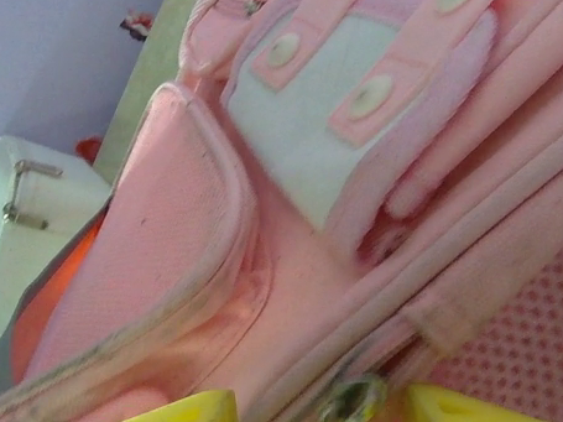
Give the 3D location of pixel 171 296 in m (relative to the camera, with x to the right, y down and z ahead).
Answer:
(-0.026, 0.020, 0.114)

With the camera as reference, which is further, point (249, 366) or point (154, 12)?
point (154, 12)

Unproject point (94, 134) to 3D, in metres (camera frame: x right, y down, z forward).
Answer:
(-0.248, -0.102, 0.656)

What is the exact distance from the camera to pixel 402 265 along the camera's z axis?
9.4cm

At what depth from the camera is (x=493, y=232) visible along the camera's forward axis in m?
0.088

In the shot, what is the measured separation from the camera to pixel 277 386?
94mm

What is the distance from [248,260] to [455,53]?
0.234 ft

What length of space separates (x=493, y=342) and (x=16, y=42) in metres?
0.634

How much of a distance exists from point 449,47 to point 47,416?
129 millimetres

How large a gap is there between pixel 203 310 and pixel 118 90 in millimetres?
598

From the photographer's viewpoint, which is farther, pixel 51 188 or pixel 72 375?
pixel 51 188

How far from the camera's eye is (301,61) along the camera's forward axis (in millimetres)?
159

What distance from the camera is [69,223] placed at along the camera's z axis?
448 millimetres

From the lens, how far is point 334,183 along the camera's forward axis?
4.61 inches

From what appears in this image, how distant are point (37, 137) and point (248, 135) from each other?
0.551 metres

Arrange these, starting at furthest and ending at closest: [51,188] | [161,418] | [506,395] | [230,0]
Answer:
[51,188], [230,0], [506,395], [161,418]

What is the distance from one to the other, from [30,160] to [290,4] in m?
0.364

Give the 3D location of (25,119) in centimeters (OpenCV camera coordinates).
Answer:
(-31.5, -11.3, 61.0)

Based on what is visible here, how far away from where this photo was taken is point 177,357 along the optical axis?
12.1cm

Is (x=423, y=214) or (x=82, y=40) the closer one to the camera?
(x=423, y=214)

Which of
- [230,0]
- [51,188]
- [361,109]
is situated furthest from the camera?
[51,188]

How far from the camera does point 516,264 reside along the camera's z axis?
8.8 cm

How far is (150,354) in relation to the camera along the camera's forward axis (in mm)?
115
